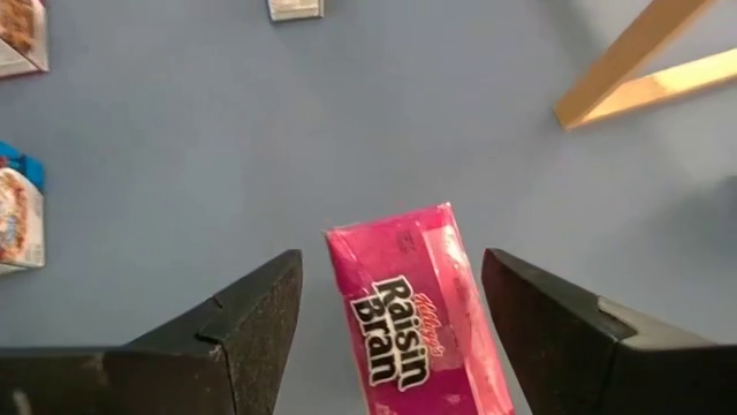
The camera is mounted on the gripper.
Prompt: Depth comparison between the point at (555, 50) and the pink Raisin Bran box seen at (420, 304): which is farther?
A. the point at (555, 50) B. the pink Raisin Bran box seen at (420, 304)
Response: A

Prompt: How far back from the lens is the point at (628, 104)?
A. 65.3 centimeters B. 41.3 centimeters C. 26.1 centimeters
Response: C

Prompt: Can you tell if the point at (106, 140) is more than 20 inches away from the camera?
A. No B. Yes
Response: A

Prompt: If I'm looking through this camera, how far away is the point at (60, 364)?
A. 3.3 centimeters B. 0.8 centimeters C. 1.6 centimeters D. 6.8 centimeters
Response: A

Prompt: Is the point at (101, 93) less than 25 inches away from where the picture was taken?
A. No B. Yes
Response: B

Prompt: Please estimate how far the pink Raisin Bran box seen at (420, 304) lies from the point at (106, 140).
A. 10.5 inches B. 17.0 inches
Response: A

